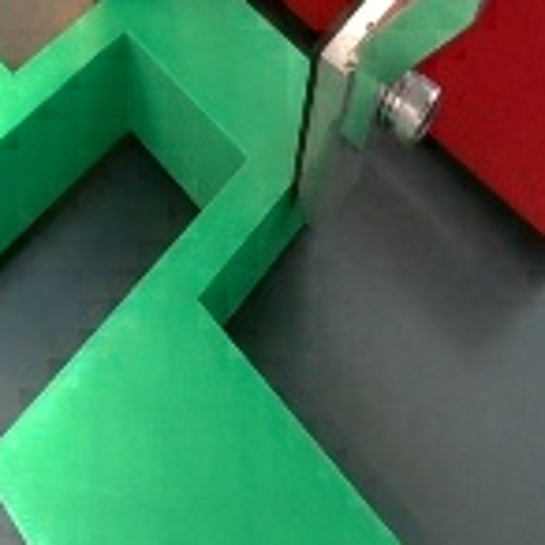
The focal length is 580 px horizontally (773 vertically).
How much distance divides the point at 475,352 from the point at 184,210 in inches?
3.25

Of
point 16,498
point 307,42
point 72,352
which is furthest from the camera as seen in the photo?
point 307,42

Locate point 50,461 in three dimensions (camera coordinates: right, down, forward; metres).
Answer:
(-0.043, 0.027, 0.109)

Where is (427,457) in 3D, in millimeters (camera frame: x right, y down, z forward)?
(37, 33, 150)

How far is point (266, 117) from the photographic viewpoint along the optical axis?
0.150m

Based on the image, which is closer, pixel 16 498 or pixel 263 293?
pixel 16 498

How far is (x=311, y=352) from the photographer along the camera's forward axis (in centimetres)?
15.5

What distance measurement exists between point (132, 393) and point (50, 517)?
23mm

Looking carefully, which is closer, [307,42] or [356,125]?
[356,125]

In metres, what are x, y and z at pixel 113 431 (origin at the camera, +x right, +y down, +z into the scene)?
(-0.031, 0.024, 0.114)

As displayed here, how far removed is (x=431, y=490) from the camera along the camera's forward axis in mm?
147

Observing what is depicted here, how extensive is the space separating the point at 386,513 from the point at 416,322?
0.039 m

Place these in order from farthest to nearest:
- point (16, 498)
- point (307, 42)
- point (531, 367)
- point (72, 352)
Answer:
1. point (307, 42)
2. point (531, 367)
3. point (72, 352)
4. point (16, 498)

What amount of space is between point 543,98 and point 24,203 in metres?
0.136

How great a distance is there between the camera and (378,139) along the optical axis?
0.184 m

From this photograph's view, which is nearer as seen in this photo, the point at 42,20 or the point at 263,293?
the point at 263,293

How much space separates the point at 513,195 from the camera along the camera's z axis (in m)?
0.174

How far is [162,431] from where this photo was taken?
116 millimetres

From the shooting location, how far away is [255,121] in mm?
149

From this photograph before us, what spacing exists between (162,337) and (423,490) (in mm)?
69

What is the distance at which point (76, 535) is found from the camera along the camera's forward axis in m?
0.106

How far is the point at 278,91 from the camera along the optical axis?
0.154 m

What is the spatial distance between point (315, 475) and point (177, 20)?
0.098m
